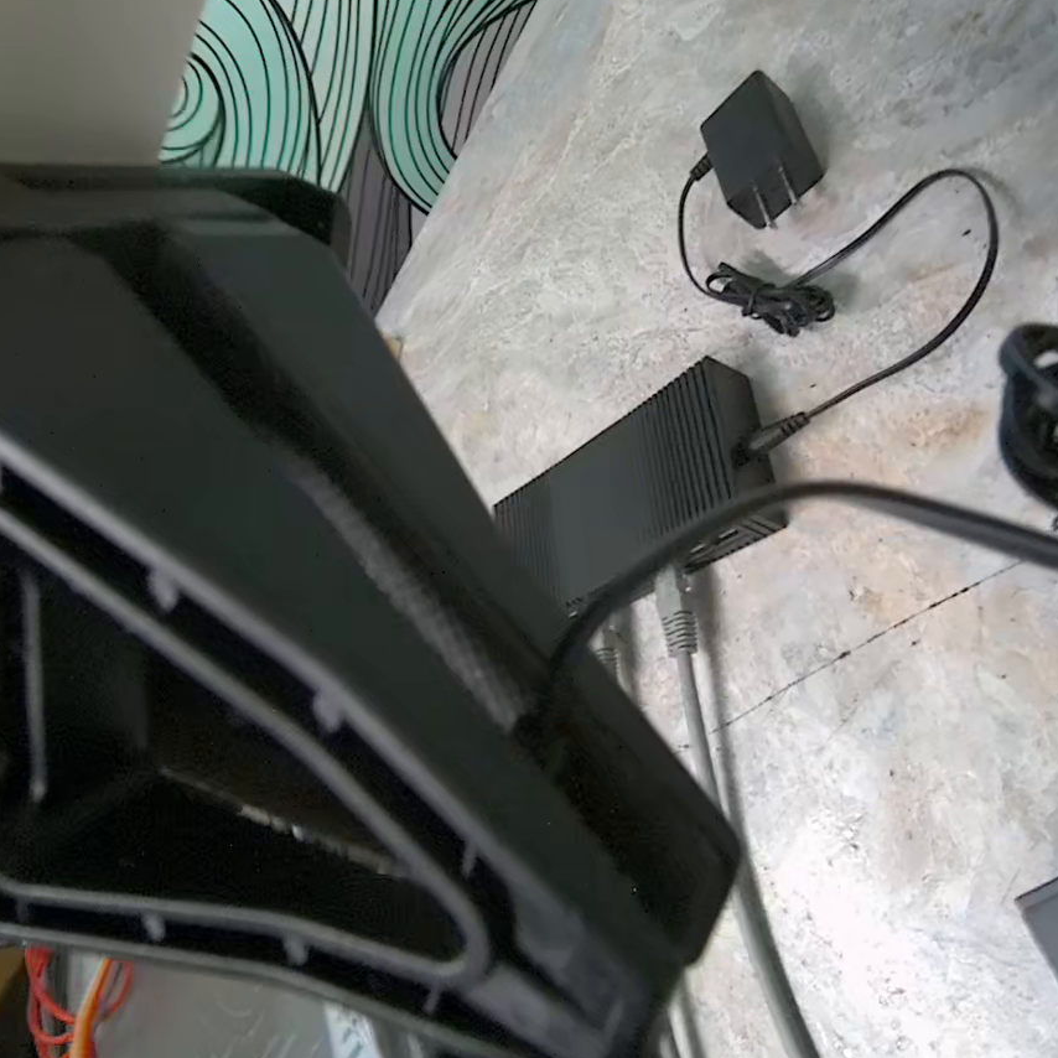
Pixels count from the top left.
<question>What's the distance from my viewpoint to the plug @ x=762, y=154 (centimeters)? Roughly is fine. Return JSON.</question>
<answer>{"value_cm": 34}</answer>
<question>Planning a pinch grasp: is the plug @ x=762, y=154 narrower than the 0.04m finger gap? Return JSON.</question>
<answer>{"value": false}</answer>
